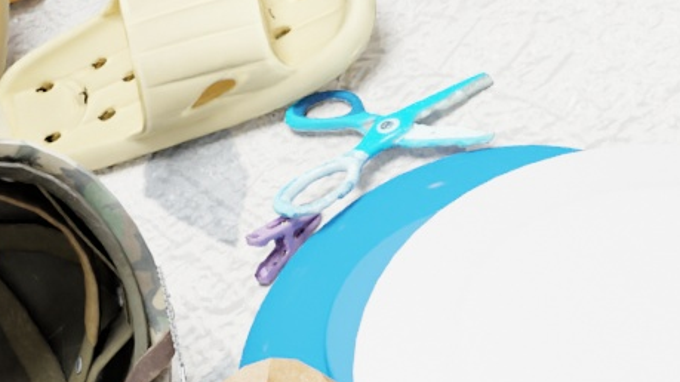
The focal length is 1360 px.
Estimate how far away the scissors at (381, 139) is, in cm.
71.1
